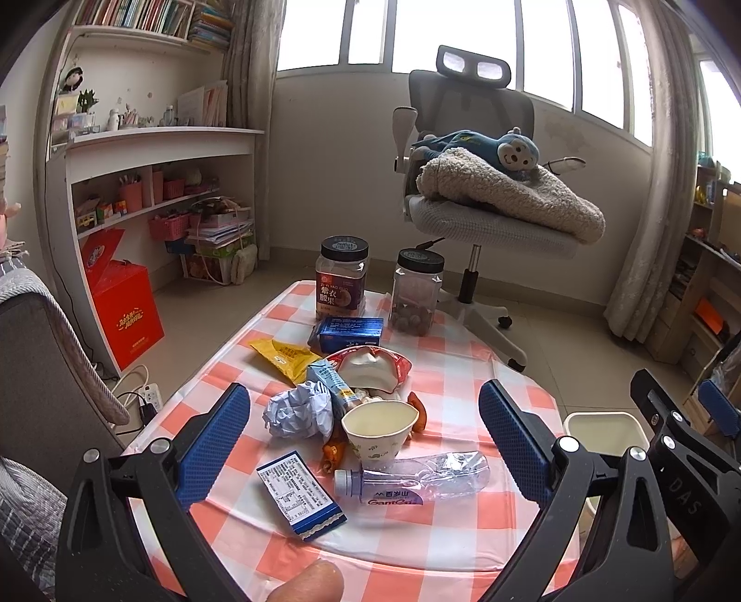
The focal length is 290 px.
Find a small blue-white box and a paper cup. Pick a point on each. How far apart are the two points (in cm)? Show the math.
Small blue-white box: at (335, 333), depth ≈ 49.8 cm
Paper cup: at (376, 427), depth ≈ 30.5 cm
Gap in the image plane ≈ 11.1 cm
Depth gap = 49.8 - 30.5 = 19.3 cm
Distance = sqrt(gap in the image plane^2 + depth gap^2) = sqrt(11.1^2 + 19.3^2) = 22.3 cm
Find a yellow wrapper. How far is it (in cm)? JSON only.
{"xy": [289, 358], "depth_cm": 47.9}
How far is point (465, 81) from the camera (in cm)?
80.7
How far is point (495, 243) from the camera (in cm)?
58.3
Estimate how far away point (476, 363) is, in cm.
50.7
